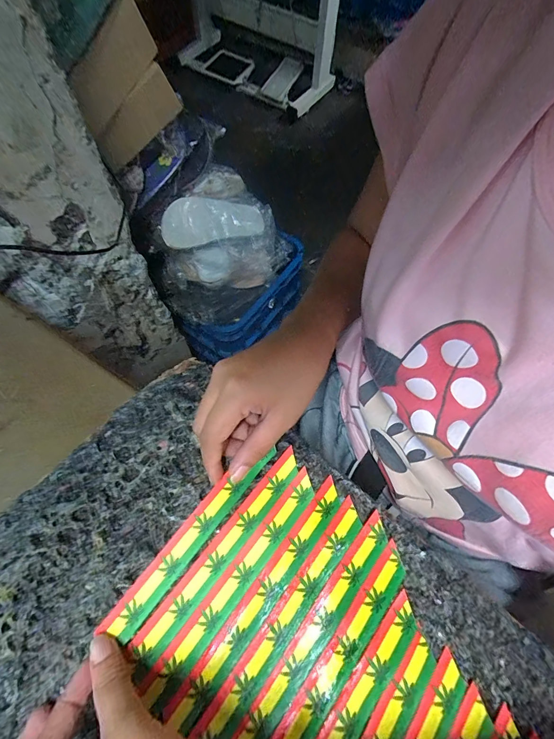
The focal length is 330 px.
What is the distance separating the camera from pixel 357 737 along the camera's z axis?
0.635 feet

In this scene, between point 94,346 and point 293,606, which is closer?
point 293,606

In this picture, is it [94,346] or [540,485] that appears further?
[94,346]

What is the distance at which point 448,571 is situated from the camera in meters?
0.236

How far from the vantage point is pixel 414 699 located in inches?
7.93

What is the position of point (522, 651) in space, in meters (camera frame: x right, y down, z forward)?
(0.160, 0.184, 0.217)

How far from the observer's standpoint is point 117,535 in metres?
0.238

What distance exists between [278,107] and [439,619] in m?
2.205

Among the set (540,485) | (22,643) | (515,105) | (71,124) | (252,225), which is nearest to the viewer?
(515,105)

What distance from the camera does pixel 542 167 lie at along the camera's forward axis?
0.504ft

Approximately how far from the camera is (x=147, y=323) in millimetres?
674

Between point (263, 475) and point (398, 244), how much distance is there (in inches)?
7.73

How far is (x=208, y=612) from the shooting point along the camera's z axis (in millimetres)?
219

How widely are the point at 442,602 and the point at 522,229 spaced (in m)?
0.235

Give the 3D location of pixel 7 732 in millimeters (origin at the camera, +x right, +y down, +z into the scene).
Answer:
(-156, 211, 193)

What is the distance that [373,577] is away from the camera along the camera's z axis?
229 mm

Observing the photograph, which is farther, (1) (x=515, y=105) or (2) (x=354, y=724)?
(2) (x=354, y=724)

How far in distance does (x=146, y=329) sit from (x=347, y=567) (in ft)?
1.941

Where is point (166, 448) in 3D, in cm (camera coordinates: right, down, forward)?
(-8.8, 6.3, 26.6)

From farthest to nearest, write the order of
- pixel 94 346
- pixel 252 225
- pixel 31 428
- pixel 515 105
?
pixel 252 225 → pixel 94 346 → pixel 31 428 → pixel 515 105

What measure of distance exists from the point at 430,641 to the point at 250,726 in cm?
12.1

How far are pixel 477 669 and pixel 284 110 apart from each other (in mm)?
2229

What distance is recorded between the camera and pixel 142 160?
0.612 metres
